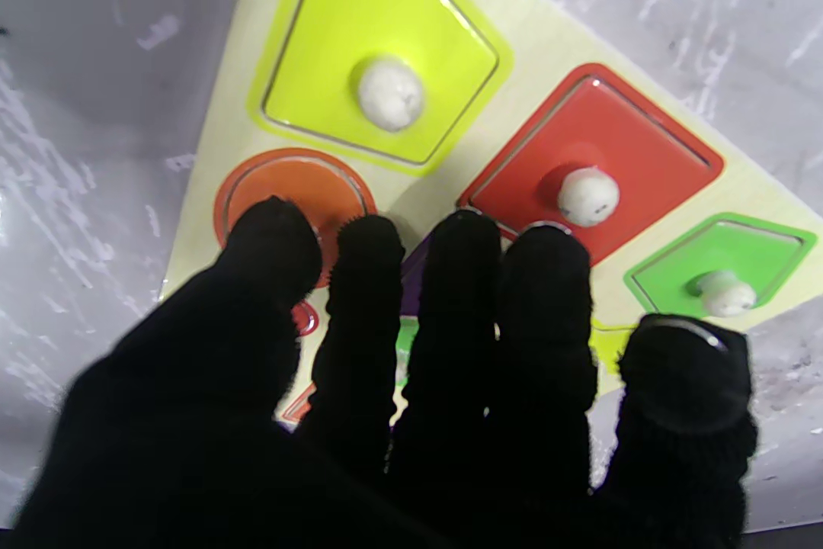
which way must the white knob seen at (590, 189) travel sideways to end up centred in the photo?
=> Left.
For the white knob seen at (590, 189) to reach the location of the board seen at (529, 107), what distances along the camera's left/right, up/down and forward/back are needed?
=> Left by 1.6 centimeters, up by 1.8 centimeters, back by 0.4 centimeters.
Is the width of the white knob too great for fingers that open to 3 centimeters? (Y/N)
=> N.
